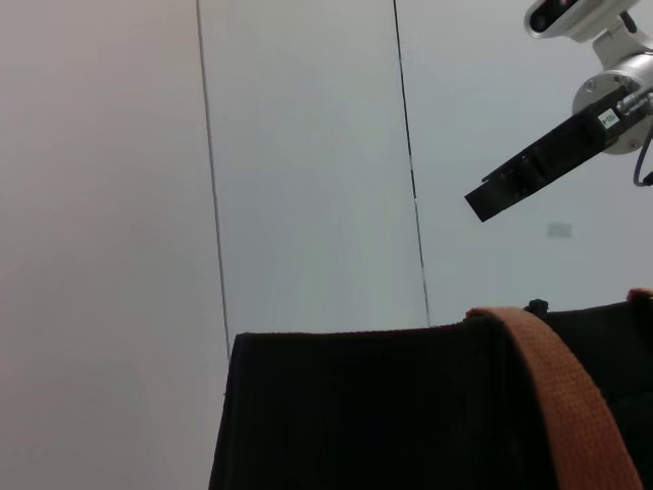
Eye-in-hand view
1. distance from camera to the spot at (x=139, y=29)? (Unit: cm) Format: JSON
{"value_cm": 64.2}
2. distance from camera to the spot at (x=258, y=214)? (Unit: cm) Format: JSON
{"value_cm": 76.1}
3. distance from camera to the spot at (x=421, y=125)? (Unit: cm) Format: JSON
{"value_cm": 103.5}
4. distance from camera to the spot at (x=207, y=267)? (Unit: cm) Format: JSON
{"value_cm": 66.3}
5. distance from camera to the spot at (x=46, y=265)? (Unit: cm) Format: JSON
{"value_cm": 52.9}
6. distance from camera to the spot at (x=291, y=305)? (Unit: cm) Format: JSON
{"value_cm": 76.6}
